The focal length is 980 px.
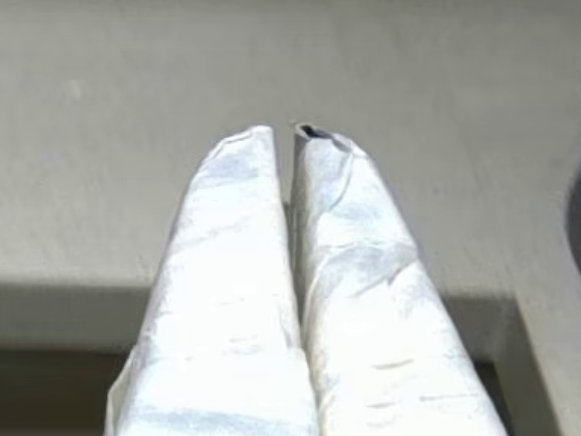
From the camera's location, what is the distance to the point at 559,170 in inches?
17.10

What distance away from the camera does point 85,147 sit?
408 millimetres

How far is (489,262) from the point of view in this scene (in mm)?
388

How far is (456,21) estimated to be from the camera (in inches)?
20.20

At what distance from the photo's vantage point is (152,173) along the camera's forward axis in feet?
1.32

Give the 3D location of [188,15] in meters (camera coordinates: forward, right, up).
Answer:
(0.491, -0.053, 0.102)

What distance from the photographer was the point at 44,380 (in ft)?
1.30

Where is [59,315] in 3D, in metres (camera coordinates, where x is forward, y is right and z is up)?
(0.357, -0.086, -0.036)

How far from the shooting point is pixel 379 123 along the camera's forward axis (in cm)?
44.4

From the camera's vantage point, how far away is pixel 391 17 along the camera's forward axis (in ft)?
1.67

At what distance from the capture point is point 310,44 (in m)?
0.48

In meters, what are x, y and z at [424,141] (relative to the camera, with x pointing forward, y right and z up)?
(0.438, 0.057, 0.034)
